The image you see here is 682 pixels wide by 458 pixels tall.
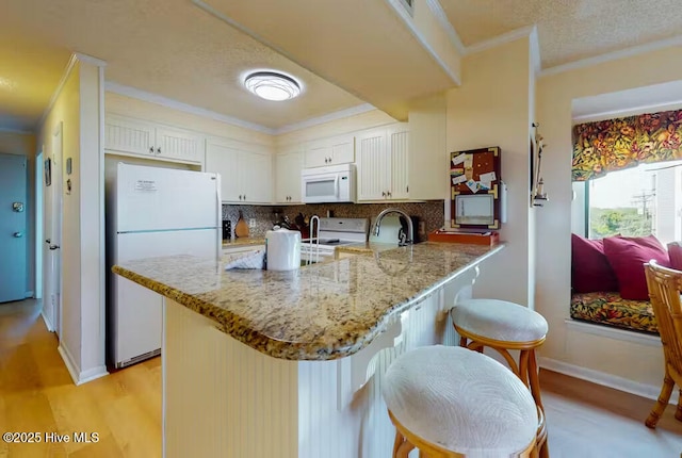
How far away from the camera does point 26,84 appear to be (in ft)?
8.21

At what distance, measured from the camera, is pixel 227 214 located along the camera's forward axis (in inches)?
149

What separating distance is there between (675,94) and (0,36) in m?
4.55

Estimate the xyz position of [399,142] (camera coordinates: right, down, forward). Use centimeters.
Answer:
(57, -86, 287)

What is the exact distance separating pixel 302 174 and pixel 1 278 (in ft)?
13.5

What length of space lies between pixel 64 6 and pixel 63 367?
8.13 feet

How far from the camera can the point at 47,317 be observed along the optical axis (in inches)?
126

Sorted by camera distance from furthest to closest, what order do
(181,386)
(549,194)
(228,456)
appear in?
(549,194) > (181,386) > (228,456)

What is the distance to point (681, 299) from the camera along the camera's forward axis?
1.51m

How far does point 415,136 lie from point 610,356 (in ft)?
6.93

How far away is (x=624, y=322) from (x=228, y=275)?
2.65 metres

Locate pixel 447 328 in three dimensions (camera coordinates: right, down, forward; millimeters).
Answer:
(572, 537, 1565)

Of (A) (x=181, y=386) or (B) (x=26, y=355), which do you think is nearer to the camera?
(A) (x=181, y=386)

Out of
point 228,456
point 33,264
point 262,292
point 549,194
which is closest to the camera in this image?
point 262,292

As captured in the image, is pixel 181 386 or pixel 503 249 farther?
pixel 503 249

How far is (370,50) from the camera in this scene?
1571 mm

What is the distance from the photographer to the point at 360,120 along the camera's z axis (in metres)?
3.12

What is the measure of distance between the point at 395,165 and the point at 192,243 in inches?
80.7

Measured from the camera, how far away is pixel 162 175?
2.44 m

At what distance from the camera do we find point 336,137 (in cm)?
332

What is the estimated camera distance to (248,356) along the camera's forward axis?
72cm

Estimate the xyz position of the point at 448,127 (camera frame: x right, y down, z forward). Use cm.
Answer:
(78, -74, 210)

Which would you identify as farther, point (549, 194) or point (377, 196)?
point (377, 196)
